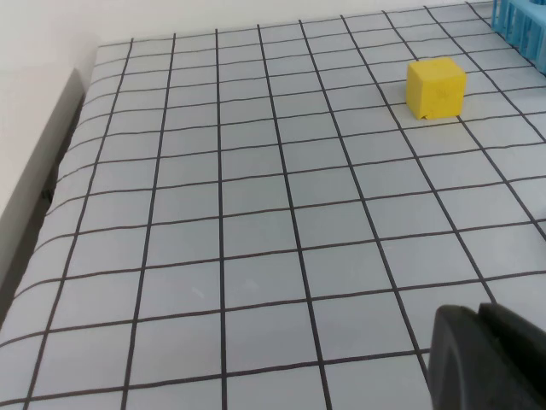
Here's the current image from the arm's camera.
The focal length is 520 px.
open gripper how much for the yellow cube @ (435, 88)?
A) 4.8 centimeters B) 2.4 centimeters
A) 4.8 centimeters

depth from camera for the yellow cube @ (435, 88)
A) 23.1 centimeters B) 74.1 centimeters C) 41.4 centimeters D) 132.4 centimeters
C) 41.4 centimeters

